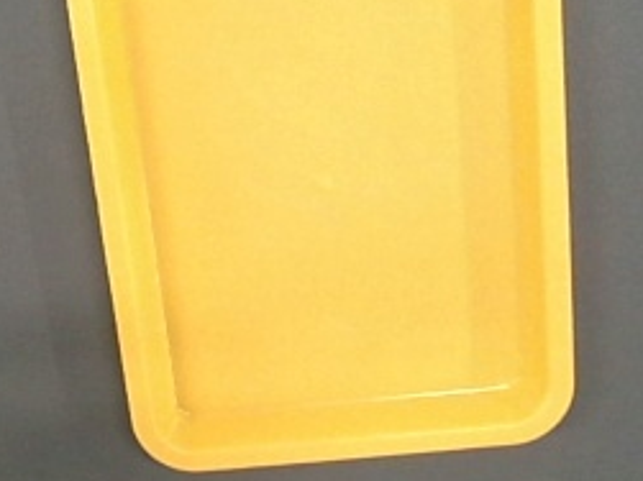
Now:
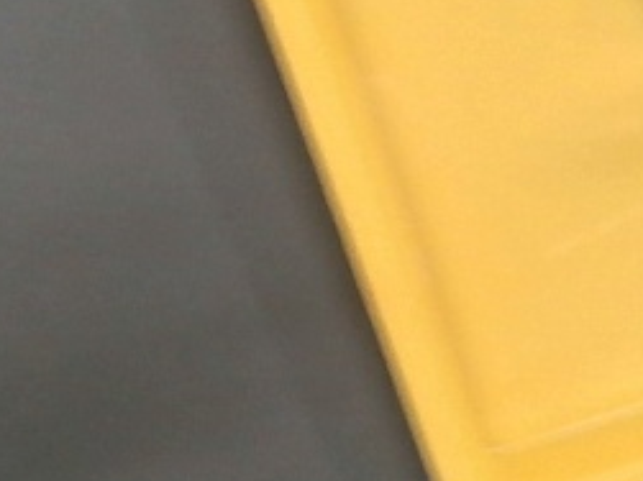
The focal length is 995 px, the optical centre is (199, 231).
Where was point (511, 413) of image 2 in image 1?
[204, 388]
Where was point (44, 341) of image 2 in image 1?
out of view
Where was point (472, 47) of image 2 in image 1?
[222, 99]
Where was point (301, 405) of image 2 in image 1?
[48, 341]
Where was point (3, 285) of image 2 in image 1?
out of view
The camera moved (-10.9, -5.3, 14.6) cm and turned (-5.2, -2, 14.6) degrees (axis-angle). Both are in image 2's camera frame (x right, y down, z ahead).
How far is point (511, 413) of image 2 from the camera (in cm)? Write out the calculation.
In image 1: (204, 388)
Lens distortion: small
Corrected for the turn = (204, 388) rotated by (5.2, 2, -14.6) degrees = (266, 287)
Disparity in x = 266 - 511 = -245 px
Pixels from centre = 266 - 199 = 67 px
Depth = (focal length * move right - pixels from centre * move ahead) / disparity = (995 * (-10.9) - 67 * 14.6) / (-245) = (-10845.5 - 978.2) / (-245) = -11823.7 / (-245) = 48.3 cm
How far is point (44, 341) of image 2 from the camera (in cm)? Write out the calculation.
In image 1: out of view, so can't triangulate
Depth by eye: about 47.8 cm
